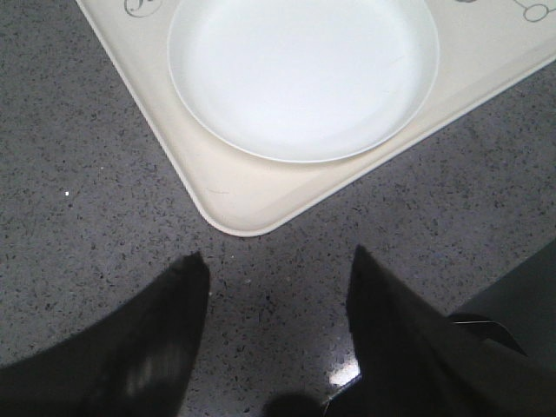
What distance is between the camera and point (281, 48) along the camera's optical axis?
1.032 ft

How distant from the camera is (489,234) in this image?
263 millimetres

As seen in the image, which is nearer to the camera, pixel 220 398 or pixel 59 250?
pixel 220 398

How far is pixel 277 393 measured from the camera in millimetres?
233

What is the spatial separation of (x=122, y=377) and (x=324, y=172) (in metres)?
0.218

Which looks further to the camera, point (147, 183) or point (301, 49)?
point (301, 49)

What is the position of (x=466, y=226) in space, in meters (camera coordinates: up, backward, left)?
(-0.023, -0.265, -0.116)

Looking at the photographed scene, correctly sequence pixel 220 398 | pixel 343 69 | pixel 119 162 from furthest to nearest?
pixel 343 69
pixel 119 162
pixel 220 398

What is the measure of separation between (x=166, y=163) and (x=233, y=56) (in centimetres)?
9.4

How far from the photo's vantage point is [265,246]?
10.35 inches

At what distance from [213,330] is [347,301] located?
0.142 meters

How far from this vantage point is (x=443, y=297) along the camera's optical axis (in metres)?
0.250

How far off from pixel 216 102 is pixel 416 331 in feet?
0.801

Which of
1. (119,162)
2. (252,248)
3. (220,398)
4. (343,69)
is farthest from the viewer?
(343,69)

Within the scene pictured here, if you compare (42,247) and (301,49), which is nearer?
(42,247)

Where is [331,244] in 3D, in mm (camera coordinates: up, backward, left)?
(-34, -262, -32)

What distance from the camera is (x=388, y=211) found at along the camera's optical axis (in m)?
0.269

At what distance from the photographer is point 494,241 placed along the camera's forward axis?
261mm

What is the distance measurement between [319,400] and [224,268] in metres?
0.090

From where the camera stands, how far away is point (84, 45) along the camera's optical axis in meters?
0.321

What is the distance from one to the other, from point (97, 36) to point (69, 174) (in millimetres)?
103

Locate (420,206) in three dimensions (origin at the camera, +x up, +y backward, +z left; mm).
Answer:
(-11, -270, -89)

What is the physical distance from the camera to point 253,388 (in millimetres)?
234
